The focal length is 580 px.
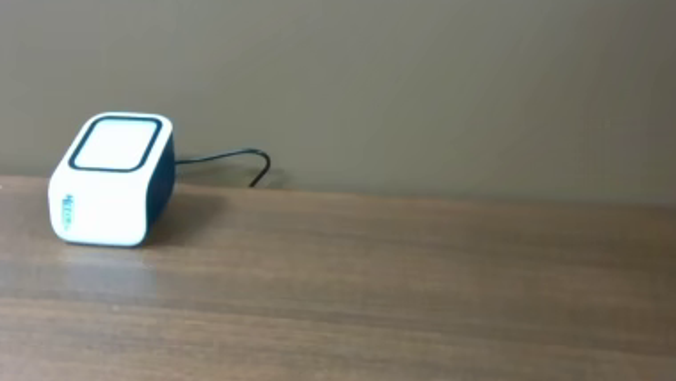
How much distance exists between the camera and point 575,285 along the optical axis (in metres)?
0.480

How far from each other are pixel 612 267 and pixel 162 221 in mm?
416

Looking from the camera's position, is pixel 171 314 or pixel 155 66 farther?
pixel 155 66

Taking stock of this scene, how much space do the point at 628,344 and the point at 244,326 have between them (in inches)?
10.82

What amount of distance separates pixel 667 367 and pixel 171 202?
0.461 m

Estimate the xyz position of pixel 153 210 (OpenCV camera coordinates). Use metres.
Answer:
(-0.167, 0.019, 0.518)

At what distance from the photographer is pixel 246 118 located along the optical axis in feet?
2.017

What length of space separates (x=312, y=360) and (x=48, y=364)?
173mm

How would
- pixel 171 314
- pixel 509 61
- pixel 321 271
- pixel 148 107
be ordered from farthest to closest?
pixel 148 107 > pixel 509 61 > pixel 321 271 > pixel 171 314

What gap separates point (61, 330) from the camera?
40.0 centimetres

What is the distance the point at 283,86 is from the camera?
59.8cm

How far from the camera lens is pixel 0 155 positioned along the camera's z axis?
65.2 centimetres

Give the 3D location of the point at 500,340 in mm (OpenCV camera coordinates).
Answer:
(115, 107, 410)

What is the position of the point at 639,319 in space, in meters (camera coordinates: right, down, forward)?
(0.229, 0.098, 0.439)

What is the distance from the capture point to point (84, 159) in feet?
1.692

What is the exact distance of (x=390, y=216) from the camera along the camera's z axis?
58.5 centimetres

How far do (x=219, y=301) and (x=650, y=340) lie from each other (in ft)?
1.043

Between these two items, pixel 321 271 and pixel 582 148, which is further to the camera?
pixel 582 148

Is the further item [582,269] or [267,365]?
[582,269]

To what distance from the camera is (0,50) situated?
0.601m

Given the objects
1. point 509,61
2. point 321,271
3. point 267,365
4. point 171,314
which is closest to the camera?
point 267,365

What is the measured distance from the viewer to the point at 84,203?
0.494m

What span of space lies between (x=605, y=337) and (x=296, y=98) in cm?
36.2
